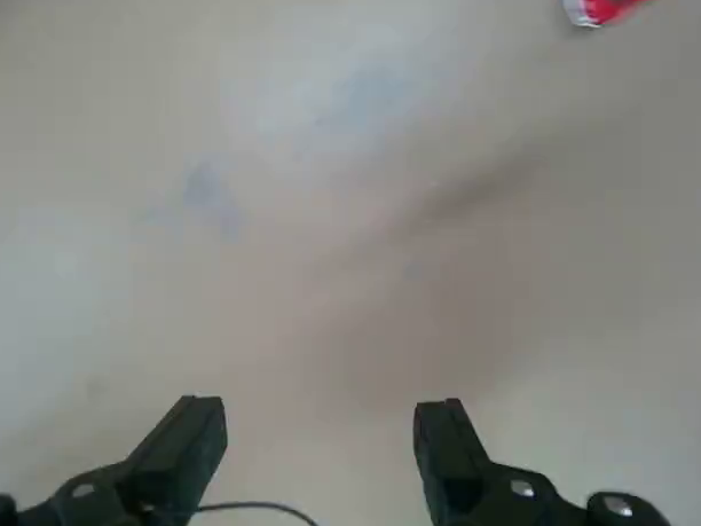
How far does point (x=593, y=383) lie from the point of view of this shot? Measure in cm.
52.8 centimeters
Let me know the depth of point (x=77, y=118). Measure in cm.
49.3 centimeters
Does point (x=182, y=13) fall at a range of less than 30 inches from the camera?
yes
